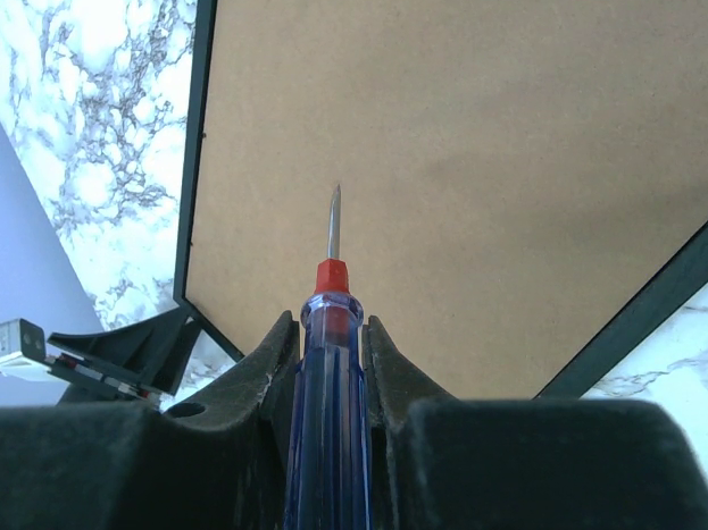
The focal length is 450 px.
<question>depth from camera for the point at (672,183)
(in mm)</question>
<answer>It's about 181mm away.</answer>
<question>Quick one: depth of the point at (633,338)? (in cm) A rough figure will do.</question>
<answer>21cm or so.</answer>
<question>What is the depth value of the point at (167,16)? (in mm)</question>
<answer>Close to 349mm.</answer>
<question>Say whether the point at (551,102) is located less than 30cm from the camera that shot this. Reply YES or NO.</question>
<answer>YES</answer>
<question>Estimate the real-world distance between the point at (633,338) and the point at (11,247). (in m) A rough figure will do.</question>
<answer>About 0.81m.</answer>
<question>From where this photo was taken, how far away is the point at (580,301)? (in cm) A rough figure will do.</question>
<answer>The point at (580,301) sits about 22cm away.</answer>
